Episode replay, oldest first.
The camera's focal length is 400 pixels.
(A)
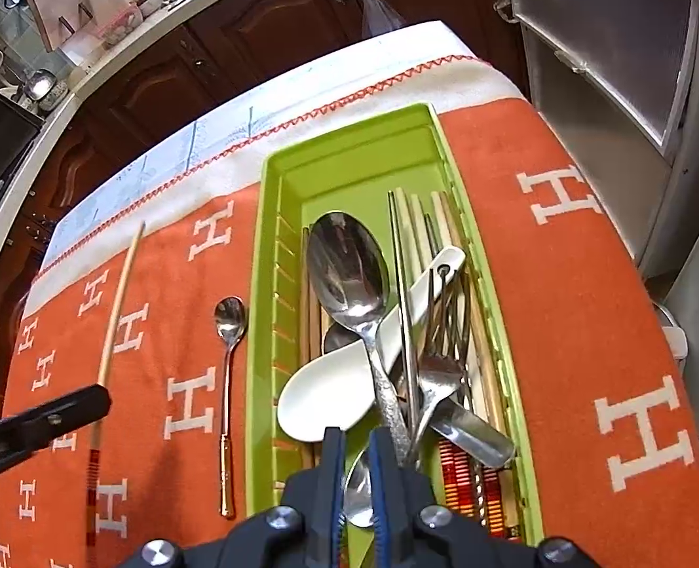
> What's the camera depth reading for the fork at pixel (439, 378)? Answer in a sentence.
It's roughly 16.8 centimetres from the lens.
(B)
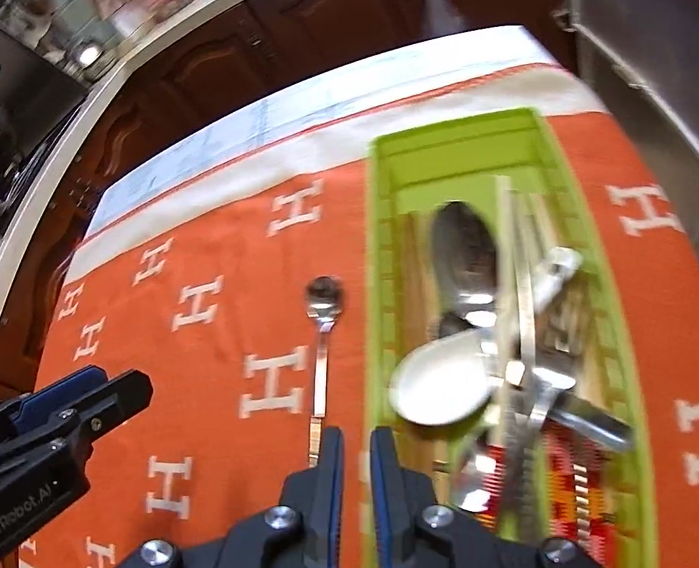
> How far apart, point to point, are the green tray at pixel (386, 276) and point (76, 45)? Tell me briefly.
roughly 124.0 centimetres
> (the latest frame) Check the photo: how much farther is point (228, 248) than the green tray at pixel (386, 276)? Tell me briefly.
Just about 12.2 centimetres.
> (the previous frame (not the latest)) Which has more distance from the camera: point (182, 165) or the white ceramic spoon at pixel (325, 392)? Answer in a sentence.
Point (182, 165) lies farther out.
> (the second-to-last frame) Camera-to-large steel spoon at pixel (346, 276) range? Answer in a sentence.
The large steel spoon at pixel (346, 276) sits about 20.4 centimetres away.
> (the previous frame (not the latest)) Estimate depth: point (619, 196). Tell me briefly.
Depth: 68.7 centimetres.
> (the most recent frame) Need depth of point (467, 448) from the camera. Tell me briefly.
17.7 centimetres.
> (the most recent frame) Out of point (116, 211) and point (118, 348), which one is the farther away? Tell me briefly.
Looks like point (116, 211).
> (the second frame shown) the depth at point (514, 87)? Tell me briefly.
Looks like 31.0 centimetres.
